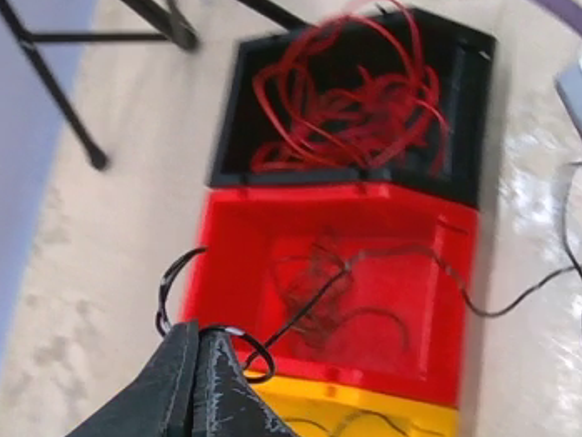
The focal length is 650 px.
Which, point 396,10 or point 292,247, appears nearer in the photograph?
point 396,10

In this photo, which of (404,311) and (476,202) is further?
(404,311)

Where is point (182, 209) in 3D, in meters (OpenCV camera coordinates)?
(-0.098, -0.008, 0.582)

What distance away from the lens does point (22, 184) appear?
0.711 meters

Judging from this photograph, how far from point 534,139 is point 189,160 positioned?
296 mm

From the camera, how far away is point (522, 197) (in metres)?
0.431

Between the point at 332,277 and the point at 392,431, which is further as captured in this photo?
the point at 332,277

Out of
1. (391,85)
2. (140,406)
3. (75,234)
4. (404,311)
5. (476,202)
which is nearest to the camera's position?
(140,406)

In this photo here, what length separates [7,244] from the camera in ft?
2.267

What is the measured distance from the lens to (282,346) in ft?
1.575

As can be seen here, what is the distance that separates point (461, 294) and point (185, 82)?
1.169 ft

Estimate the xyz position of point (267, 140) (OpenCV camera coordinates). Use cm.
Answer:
(-1.9, -5.9, 50.2)

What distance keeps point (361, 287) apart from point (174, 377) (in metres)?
0.367

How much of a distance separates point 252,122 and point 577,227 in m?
0.233

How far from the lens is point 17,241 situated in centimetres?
69.1

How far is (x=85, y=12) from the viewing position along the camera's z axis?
77.0cm

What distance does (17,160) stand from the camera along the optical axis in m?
0.706

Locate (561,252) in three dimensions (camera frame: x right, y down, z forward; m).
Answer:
(0.163, 0.021, 0.409)

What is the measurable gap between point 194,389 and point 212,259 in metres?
0.357

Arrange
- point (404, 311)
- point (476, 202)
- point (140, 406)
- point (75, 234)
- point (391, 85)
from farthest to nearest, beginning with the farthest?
point (75, 234) → point (391, 85) → point (404, 311) → point (476, 202) → point (140, 406)

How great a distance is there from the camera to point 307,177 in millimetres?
424

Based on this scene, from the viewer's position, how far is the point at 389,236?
0.463 metres

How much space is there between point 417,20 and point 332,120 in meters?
0.114
